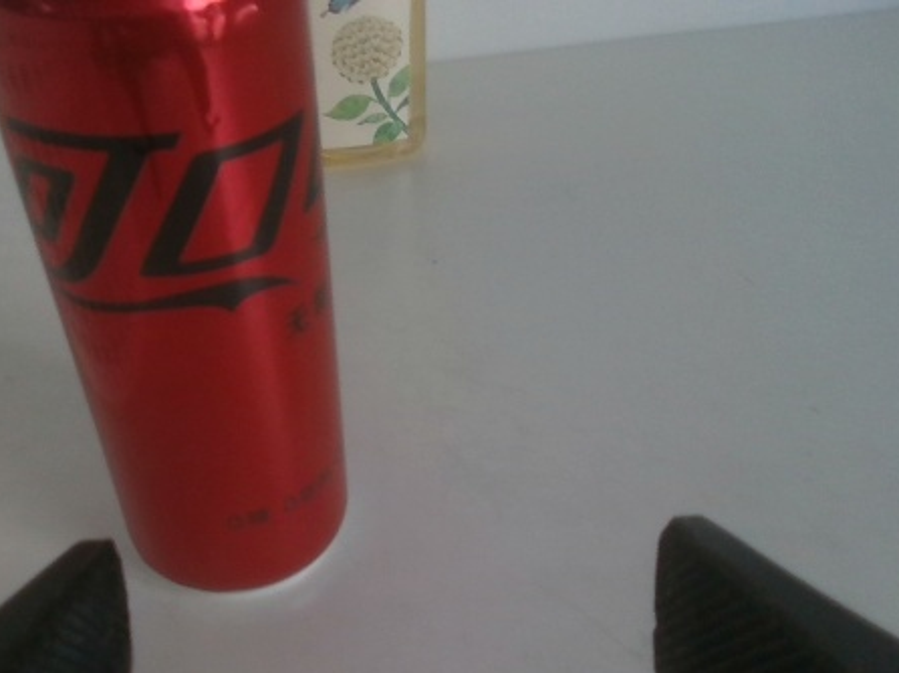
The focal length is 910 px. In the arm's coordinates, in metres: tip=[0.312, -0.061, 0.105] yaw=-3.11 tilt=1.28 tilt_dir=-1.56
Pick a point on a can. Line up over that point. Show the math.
Can: at (194, 283)
Where the gripper would land: below the picture
Error right in the picture: about -0.033 m
Error up in the picture: about 0.062 m
Picture right, in the arm's axes = (cos(yaw), sin(yaw)) = (cos(-3.11), sin(-3.11)) = (-1.000, -0.032)
Picture up, in the arm's axes = (-sin(yaw), cos(yaw)) = (0.032, -1.000)
Move = error right * picture right + error up * picture up = -0.033 * (-1.000, -0.032) + 0.062 * (0.032, -1.000) = (0.035, -0.061) m
Goal = tip + move = (0.312, -0.061) + (0.035, -0.061) = (0.347, -0.122) m
Length of the move = sqrt(0.035^2 + (-0.061)^2) = 0.070 m
Lined up before the move (within 0.02 m)? 0.070 >= 0.02, so no
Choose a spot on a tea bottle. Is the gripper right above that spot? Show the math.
Tea bottle: at (377, 79)
Where the gripper would land: below the picture
Error right in the picture: about 0.006 m
Error up in the picture: about 0.287 m
Picture right, in the arm's axes = (cos(yaw), sin(yaw)) = (cos(-3.11), sin(-3.11)) = (-1.000, -0.032)
Picture up, in the arm's axes = (-sin(yaw), cos(yaw)) = (0.032, -1.000)
Move = error right * picture right + error up * picture up = 0.006 * (-1.000, -0.032) + 0.287 * (0.032, -1.000) = (0.003, -0.287) m
Goal = tip + move = (0.312, -0.061) + (0.003, -0.287) = (0.315, -0.348) m
Length of the move = sqrt(0.003^2 + (-0.287)^2) = 0.287 m
Lined up (within 0.02 m)? 0.287 >= 0.02, so no
